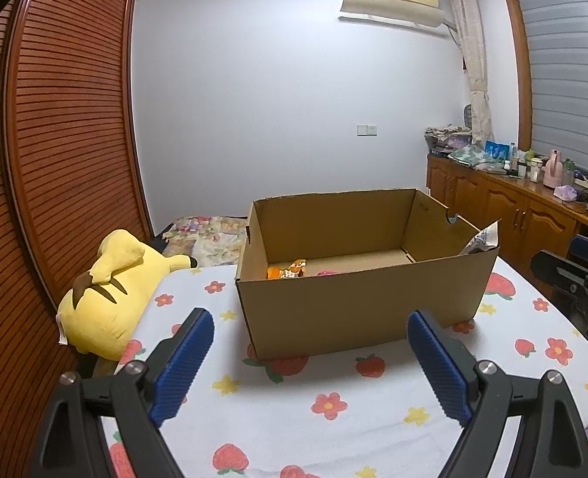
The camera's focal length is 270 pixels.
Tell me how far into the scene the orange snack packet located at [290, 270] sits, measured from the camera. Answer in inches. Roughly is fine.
Approximately 17 inches.
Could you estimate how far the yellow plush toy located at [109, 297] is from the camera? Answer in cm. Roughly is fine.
It's about 50 centimetres away.
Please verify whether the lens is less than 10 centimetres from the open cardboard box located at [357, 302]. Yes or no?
No.
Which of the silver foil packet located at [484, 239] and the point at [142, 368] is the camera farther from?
The silver foil packet located at [484, 239] sits farther back.
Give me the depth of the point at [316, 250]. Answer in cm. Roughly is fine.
Somewhere near 49 centimetres.
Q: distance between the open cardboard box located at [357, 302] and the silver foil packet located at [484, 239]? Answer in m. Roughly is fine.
About 0.16 metres.
